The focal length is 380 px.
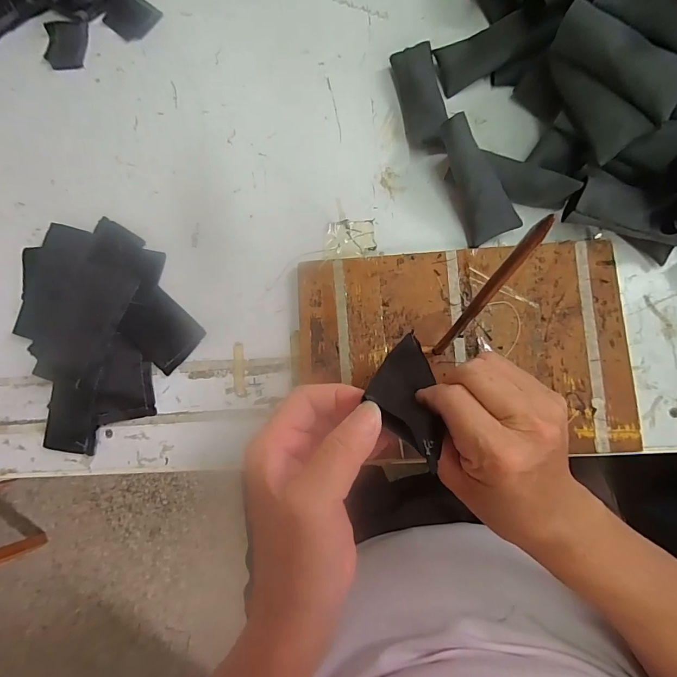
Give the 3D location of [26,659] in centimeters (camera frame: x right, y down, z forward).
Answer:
(-91.3, 94.0, 112.3)

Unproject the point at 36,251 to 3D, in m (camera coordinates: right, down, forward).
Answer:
(-0.312, -0.089, 0.395)

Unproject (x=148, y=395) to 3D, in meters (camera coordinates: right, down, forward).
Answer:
(-0.176, 0.053, 0.355)

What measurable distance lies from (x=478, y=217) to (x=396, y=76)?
0.167m

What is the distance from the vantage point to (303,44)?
0.398 metres

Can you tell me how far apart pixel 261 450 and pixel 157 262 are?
0.275 metres

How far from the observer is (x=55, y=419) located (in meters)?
0.362

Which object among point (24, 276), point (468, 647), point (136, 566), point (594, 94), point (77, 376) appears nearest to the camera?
point (468, 647)

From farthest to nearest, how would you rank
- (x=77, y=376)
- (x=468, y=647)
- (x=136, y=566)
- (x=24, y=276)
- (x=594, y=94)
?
(x=136, y=566) > (x=24, y=276) > (x=77, y=376) > (x=594, y=94) > (x=468, y=647)

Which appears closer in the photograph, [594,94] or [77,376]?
[594,94]

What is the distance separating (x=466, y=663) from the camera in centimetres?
23.1

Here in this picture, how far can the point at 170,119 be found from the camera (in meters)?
0.405

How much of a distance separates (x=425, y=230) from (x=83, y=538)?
51.64 inches

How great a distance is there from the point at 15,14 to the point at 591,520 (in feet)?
2.383

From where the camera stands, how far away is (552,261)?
13.01 inches

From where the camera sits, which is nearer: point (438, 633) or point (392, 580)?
point (438, 633)

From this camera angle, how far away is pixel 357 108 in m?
0.383

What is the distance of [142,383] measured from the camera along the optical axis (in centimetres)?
35.6

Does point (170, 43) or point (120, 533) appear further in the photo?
point (120, 533)

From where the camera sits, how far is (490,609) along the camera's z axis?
26.0 centimetres

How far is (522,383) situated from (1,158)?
1.833 ft

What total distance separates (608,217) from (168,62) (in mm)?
463

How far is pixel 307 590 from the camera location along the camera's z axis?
156 mm
